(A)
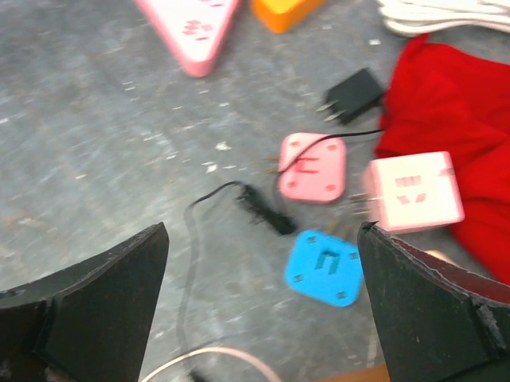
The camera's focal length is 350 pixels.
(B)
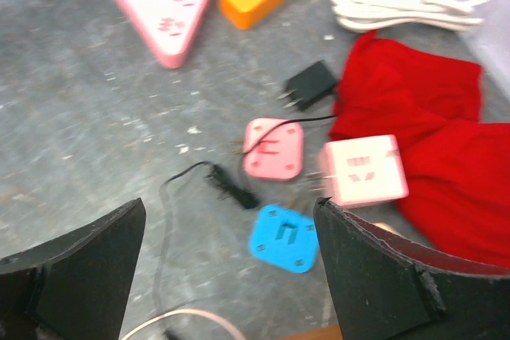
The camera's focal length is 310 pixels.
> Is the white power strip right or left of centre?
right
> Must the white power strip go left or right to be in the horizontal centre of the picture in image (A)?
left
